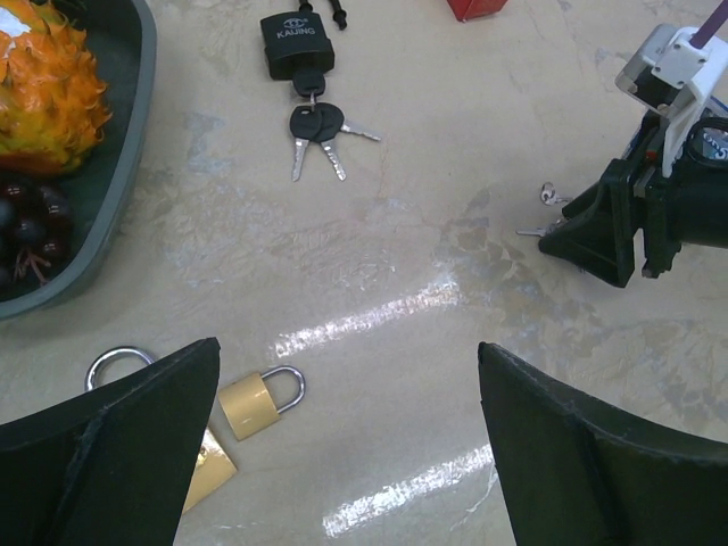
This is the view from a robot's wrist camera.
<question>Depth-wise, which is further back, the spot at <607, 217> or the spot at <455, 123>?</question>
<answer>spot at <455, 123></answer>
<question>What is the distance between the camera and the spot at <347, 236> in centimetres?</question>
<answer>35.7</answer>
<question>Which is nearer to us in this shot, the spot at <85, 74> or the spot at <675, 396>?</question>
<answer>spot at <85, 74></answer>
